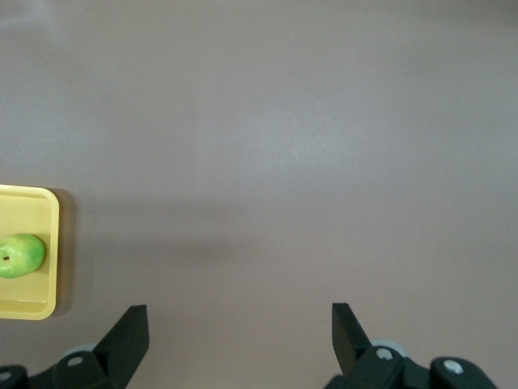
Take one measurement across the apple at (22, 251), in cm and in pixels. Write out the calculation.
Real size ≈ 7.6 cm
Opposite edges: (22, 234), (22, 275)
Size in the image = 275 - 234 = 41 px
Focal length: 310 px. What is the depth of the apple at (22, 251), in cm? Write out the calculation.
Depth = focal length · real size / size in the image = 310 · 7.6 / 41 = 57.5 cm
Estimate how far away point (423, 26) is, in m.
0.62
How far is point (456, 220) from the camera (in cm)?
66.3
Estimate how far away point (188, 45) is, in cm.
61.2
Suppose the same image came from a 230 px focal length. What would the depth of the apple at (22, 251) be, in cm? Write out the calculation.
Depth = focal length · real size / size in the image = 230 · 7.6 / 41 = 42.6 cm
